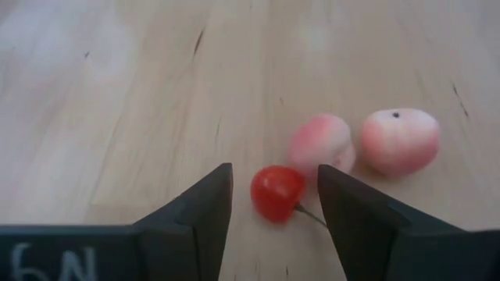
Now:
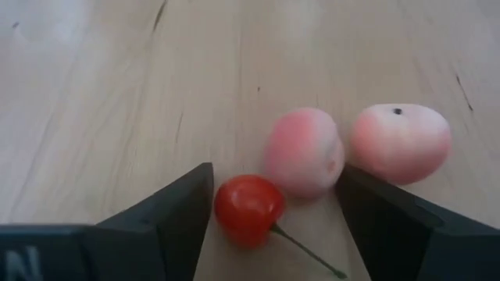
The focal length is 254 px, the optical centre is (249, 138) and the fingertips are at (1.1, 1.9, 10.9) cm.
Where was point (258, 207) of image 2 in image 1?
[284, 191]
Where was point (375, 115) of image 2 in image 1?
[377, 118]
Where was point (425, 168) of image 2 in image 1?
[419, 161]
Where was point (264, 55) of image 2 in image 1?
[285, 73]
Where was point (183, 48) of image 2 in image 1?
[218, 70]
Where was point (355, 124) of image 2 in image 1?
[363, 126]
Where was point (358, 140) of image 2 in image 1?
[366, 139]
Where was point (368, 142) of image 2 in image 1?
[373, 140]
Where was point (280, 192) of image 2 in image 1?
[302, 179]
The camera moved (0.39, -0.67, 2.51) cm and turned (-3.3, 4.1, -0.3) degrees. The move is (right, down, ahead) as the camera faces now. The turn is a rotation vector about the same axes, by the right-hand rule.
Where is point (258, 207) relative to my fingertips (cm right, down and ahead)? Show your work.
In image 1: (284, 191)
Lens distortion: small
Without the rotation = (284, 191) rotated by (3.3, -4.1, 0.3) degrees = (265, 176)
Shift in y = 176 - 207 = -31 px
Pixels from centre = 176 - 138 = 38 px
Depth = (focal length * move down - pixels from centre * move ahead) / shift = (254 * (-0.67) - 38 * 2.51) / (-31) = (-170.18 - 95.38) / (-31) = -265.56 / (-31) = 8.6 cm
Right of the camera = (x - centre x) * depth / focal length = (258 - 249) * 8.6 / 254 = 0.3 cm
Down from the camera = (y - centre y) * depth / focal length = (207 - 138) * 8.6 / 254 = 2.3 cm
Offset = (right, down, depth) - fingertips = (0.3, 2.3, 8.6) - (1.1, 1.9, 10.9) = (-0.8, 0.4, -2.3) cm
Would closing now pinch that exact spot? yes
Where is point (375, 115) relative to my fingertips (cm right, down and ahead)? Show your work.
In image 1: (377, 118)
Lens distortion: small
Without the rotation = (377, 118) rotated by (3.3, -4.1, 0.3) degrees = (356, 105)
Shift in x = 356 - 375 = -19 px
Pixels from centre = 356 - 249 = 107 px
Depth = (focal length * move right - pixels from centre * move ahead) / shift = (254 * 0.39 - 107 * 2.51) / (-19) = (99.06 - 268.57) / (-19) = -169.51 / (-19) = 8.9 cm
Right of the camera = (x - centre x) * depth / focal length = (375 - 249) * 8.9 / 254 = 4.4 cm
Down from the camera = (y - centre y) * depth / focal length = (115 - 138) * 8.9 / 254 = -0.8 cm
Offset = (right, down, depth) - fingertips = (4.4, -0.8, 8.9) - (1.1, 1.9, 10.9) = (3.3, -2.7, -2.0) cm
Would closing now pinch that exact spot? no
